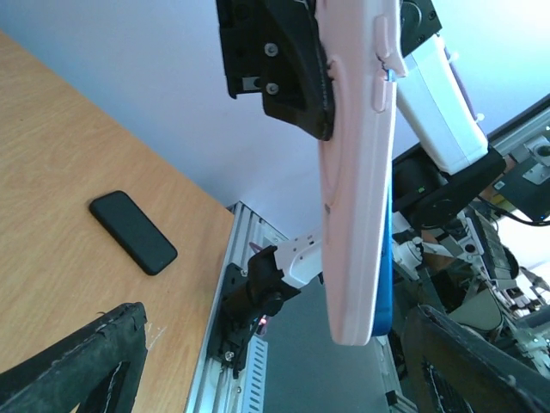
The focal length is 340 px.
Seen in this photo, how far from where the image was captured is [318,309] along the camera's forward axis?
32.03 inches

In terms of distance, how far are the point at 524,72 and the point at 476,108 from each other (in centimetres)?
9.9

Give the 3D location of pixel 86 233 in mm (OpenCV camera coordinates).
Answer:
(-268, 43, 482)

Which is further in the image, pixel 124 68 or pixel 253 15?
pixel 124 68

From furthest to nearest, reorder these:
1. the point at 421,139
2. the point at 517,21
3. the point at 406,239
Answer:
the point at 517,21, the point at 406,239, the point at 421,139

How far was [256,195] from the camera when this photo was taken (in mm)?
838

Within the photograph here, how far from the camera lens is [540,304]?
301.5 centimetres

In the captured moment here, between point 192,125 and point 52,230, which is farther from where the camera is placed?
point 192,125

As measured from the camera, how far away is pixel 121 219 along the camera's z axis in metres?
0.529

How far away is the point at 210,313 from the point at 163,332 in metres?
0.100

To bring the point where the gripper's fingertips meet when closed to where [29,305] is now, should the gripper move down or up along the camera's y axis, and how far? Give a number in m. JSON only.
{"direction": "down", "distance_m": 0.081}

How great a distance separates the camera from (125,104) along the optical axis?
707mm

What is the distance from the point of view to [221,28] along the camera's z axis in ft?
0.592

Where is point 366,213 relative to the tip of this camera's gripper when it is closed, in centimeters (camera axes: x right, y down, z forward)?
(2.8, -3.1, 0.8)

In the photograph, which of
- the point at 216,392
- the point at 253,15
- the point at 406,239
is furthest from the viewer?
the point at 216,392

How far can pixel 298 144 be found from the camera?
759 millimetres

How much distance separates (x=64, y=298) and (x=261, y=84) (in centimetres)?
37.9

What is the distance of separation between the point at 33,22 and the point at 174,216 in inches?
17.50

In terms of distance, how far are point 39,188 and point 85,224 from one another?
78 millimetres

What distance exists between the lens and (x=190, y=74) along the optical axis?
67.3 cm

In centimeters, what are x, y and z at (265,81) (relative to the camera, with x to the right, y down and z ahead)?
(-0.3, -6.7, 18.4)

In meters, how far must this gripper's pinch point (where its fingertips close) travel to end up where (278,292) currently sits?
0.426

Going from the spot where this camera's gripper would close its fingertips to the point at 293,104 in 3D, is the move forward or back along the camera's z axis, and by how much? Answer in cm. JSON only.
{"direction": "forward", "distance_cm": 7.6}

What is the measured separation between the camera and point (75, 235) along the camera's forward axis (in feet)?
1.536

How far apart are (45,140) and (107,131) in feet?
0.442

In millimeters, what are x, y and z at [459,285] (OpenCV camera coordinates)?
(1940, 841, 3462)

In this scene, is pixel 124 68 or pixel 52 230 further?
pixel 124 68
